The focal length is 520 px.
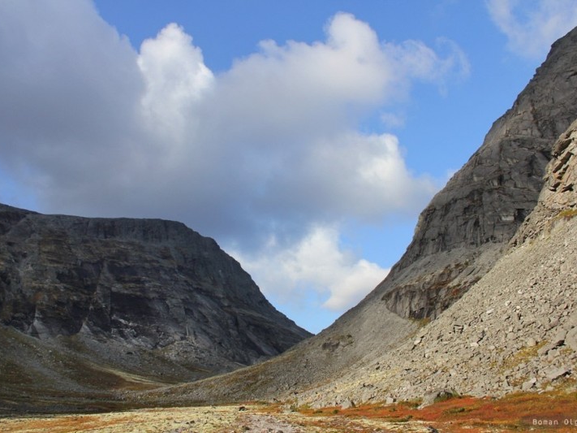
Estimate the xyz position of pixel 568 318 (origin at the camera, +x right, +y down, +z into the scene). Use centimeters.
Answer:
(2945, 1076, 5584)

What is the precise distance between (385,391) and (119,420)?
38.5 m

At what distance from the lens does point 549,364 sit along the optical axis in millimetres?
51663

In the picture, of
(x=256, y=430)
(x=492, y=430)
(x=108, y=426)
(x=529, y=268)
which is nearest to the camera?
(x=492, y=430)

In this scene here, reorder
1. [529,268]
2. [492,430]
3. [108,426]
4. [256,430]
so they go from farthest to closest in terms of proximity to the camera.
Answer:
[529,268]
[108,426]
[256,430]
[492,430]

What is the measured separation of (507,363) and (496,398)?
677cm

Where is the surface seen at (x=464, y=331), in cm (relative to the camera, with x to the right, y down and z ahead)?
(2370, 1551, 7117)

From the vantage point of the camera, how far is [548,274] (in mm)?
67534

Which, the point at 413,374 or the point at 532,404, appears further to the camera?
the point at 413,374

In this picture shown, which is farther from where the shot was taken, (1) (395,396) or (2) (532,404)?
(1) (395,396)

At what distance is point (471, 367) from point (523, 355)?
6.44m

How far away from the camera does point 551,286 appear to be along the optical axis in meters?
64.0

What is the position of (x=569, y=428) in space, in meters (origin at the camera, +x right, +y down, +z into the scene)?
(19.16, 14.46, 36.23)

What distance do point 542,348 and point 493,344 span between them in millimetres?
8095

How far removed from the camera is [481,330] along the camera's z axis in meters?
67.7

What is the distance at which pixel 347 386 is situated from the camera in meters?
79.9

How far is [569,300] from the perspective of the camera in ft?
192

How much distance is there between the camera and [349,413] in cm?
6159

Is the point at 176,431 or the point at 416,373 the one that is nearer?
the point at 176,431

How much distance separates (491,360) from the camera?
5939cm

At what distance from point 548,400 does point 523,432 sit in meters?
9.47

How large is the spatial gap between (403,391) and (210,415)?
2629cm

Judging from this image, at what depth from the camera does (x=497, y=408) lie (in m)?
47.0
